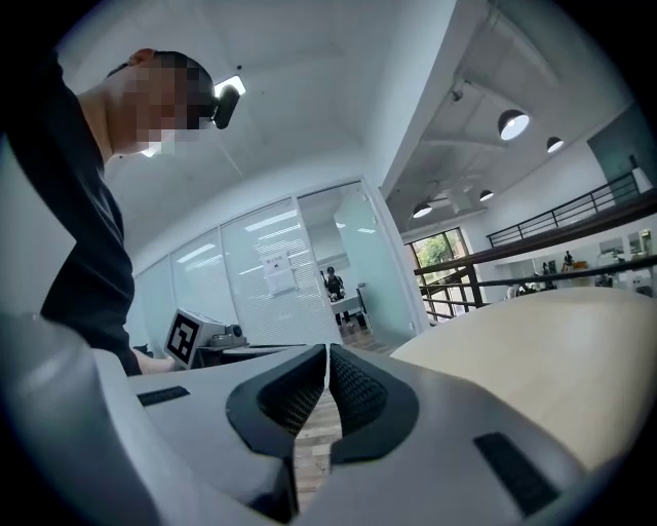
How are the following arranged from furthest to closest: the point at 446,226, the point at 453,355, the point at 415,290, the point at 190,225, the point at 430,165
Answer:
1. the point at 446,226
2. the point at 430,165
3. the point at 190,225
4. the point at 415,290
5. the point at 453,355

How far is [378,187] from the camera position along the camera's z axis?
188.3 centimetres

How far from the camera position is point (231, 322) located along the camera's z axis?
66.64 inches

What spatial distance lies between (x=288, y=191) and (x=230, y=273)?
1.297 metres

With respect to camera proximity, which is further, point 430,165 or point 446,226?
point 446,226

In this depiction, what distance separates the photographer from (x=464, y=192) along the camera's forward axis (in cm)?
337.1

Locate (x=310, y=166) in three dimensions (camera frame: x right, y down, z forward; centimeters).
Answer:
(-24.9, -136.5, 193.8)

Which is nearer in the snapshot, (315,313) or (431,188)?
(315,313)

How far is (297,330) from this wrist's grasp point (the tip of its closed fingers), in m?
1.766

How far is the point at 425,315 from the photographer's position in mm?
1651

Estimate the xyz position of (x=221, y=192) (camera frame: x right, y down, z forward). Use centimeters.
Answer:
(-160.7, -109.2, 193.6)

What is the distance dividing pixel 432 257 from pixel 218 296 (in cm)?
672.4

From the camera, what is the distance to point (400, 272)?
68.39 inches

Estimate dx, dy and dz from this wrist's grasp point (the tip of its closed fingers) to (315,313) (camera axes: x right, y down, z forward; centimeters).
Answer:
(-13.9, 49.6, 160.6)

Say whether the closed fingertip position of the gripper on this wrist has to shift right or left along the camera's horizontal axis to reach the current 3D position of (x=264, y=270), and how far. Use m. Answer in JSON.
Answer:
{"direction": "left", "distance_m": 0.756}

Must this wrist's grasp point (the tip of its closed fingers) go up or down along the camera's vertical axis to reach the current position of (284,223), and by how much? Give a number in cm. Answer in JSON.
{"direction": "up", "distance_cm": 56.8}

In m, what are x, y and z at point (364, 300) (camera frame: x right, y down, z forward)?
(0.631, 0.609, 2.624)

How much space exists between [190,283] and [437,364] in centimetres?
269.6

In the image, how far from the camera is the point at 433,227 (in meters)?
5.059

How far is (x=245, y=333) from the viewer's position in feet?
5.508

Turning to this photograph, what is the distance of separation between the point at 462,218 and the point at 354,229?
6009mm

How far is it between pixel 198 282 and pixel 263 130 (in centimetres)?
238.1

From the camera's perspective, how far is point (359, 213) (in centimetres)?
208.4

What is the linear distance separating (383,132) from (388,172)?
1.501 feet

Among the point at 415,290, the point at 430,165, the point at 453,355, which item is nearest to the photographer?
the point at 453,355

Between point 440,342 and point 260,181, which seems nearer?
point 440,342

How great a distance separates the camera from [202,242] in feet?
6.018
